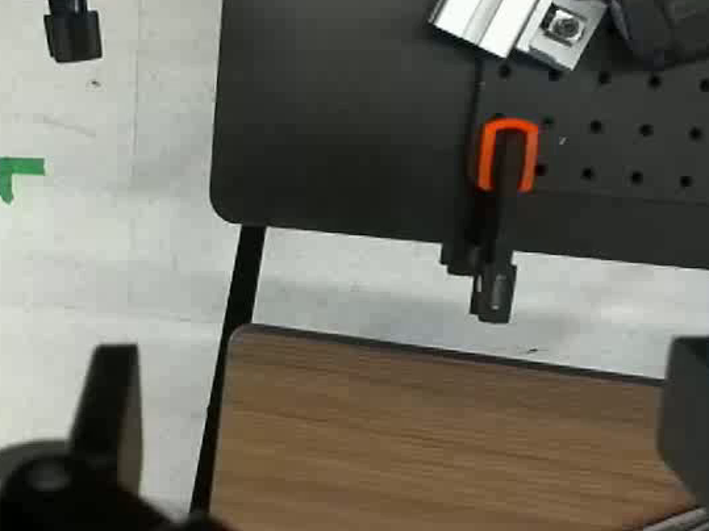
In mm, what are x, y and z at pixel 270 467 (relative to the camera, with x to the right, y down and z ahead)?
(-60, 143, 677)

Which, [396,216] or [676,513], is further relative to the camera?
[676,513]

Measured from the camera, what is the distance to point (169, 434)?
1505 millimetres

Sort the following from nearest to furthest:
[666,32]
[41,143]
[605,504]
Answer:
[666,32] → [605,504] → [41,143]

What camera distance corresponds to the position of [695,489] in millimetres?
160

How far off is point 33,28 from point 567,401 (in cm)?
97.1

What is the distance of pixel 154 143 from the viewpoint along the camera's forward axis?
1.359 m

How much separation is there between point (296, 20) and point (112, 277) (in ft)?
3.139

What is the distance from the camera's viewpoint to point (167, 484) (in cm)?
153.2

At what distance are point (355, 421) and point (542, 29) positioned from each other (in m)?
0.295

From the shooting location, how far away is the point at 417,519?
2.255 ft

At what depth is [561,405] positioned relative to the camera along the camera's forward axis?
2.164 ft

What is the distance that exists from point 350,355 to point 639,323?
2.753 feet

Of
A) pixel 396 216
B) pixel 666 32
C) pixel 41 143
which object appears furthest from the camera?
pixel 41 143

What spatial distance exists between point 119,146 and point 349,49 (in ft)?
2.900

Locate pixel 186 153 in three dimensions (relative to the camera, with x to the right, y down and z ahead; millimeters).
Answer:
(-241, -161, 1362)

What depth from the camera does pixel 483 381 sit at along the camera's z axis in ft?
2.149

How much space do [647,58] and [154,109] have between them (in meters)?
0.969

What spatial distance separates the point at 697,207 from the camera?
545mm

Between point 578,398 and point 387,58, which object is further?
point 578,398

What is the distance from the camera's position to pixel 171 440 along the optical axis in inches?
59.37

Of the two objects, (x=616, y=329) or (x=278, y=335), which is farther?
(x=616, y=329)

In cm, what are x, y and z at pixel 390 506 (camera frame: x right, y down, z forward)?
(2.4, 17.0, 68.5)
